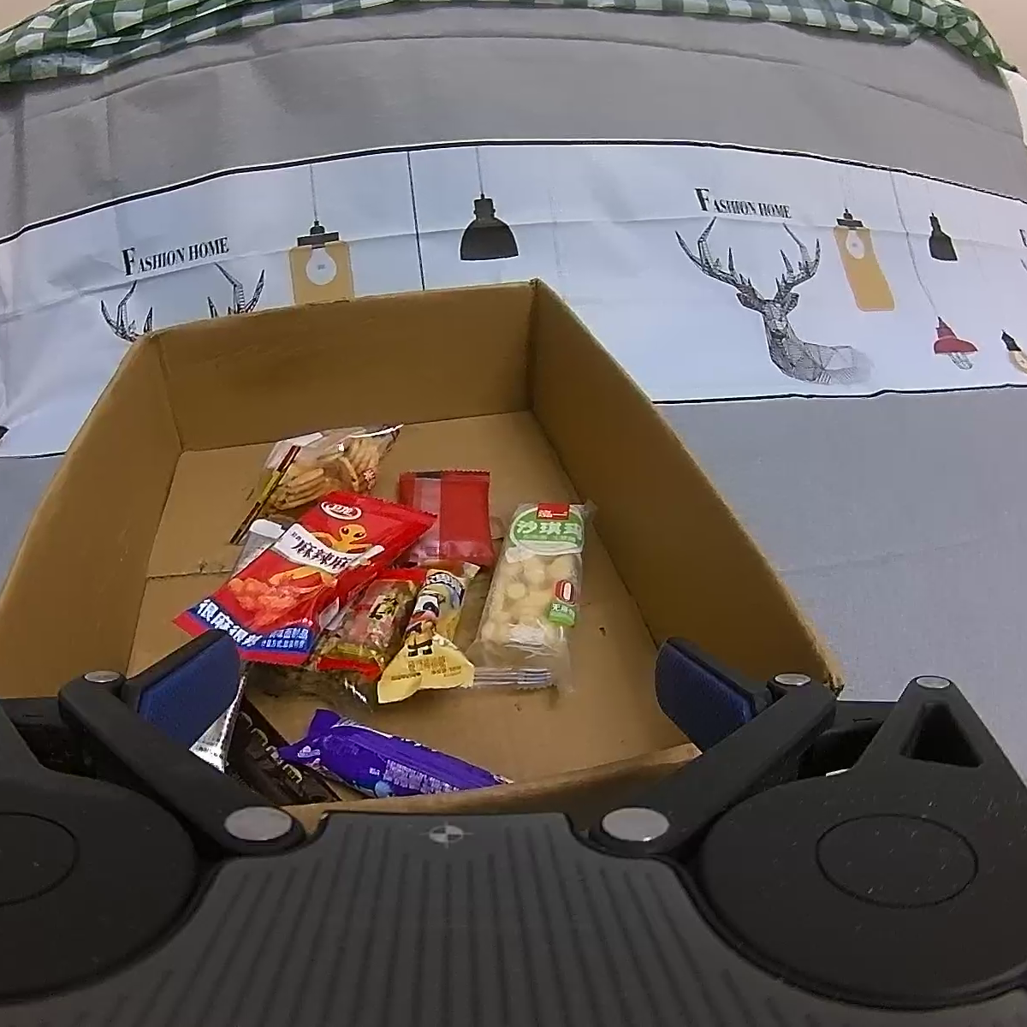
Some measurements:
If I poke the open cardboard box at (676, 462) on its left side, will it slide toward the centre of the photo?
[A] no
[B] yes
A
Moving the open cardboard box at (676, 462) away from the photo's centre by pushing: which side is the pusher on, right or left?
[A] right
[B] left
B
